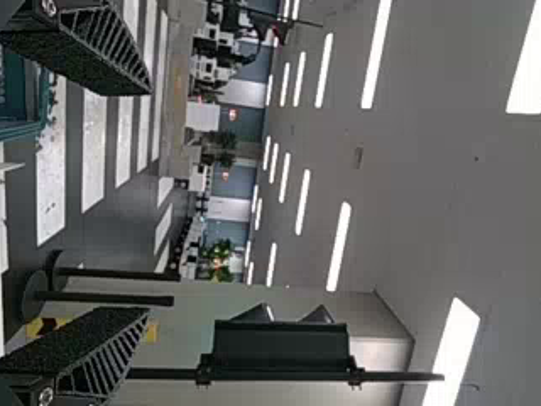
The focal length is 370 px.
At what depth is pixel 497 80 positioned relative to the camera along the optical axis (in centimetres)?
214.0

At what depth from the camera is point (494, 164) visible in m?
2.10

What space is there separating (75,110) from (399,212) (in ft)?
9.05

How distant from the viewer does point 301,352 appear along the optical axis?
1.91 m

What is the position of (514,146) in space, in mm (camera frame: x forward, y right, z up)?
(1956, 1358, 315)

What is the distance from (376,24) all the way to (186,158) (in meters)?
4.06

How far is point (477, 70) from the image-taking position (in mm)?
2342

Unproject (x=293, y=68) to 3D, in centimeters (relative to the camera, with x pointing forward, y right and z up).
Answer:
(950.8, 60.1, 350.5)

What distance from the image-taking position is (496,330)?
1957mm

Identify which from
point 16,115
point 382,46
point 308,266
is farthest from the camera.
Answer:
point 308,266

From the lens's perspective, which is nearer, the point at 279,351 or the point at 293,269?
the point at 279,351

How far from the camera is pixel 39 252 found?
2.51 m

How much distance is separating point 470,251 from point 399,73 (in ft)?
6.58

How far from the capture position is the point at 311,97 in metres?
7.23

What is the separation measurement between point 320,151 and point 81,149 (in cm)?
392.4

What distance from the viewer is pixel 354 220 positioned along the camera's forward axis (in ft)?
14.03

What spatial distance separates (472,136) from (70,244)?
10.151 ft

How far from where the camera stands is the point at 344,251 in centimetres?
449.8

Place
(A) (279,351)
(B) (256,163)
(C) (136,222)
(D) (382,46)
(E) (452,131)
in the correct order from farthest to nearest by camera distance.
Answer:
(B) (256,163) > (C) (136,222) > (D) (382,46) > (E) (452,131) > (A) (279,351)

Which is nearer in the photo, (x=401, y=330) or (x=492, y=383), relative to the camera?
(x=492, y=383)

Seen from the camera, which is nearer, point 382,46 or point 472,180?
point 472,180

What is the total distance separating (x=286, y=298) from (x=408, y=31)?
275.7 centimetres

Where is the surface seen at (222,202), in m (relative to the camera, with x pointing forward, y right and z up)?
(14.414, -1.856, 0.030)
